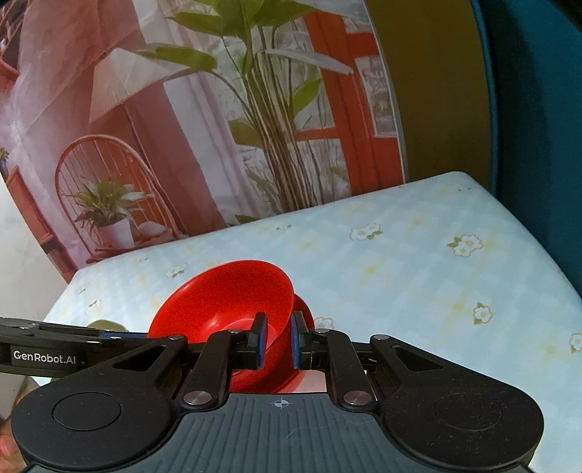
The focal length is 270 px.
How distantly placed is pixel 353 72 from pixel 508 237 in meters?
0.34

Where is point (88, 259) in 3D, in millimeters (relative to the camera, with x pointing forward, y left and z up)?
(775, 657, -22)

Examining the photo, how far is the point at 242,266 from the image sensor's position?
0.20 m

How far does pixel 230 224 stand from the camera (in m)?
0.61

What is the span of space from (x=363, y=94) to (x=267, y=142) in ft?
0.65

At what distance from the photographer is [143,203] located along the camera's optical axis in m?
0.60

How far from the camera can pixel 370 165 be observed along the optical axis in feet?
1.51

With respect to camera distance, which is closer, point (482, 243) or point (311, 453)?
point (311, 453)

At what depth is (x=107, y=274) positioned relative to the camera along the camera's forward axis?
1.780 ft

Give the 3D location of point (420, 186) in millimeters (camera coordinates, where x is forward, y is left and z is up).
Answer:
(412, -245, 116)

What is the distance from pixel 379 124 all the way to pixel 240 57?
26.8cm

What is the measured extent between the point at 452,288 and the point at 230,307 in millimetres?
215

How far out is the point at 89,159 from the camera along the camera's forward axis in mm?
533

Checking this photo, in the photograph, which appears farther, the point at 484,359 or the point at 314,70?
the point at 314,70

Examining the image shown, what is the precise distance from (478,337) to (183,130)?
565 millimetres

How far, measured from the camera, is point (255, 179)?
0.53 meters

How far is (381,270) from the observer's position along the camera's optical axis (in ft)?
0.95

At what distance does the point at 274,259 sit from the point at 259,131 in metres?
0.25

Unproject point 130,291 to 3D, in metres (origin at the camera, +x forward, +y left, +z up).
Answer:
(0.441, 0.269, -0.069)

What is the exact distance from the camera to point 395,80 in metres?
0.36

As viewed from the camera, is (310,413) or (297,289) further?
(297,289)

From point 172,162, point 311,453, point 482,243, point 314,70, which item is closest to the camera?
point 311,453

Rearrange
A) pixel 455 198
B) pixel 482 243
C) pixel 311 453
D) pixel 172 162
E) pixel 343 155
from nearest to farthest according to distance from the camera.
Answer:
pixel 311 453 → pixel 482 243 → pixel 455 198 → pixel 343 155 → pixel 172 162
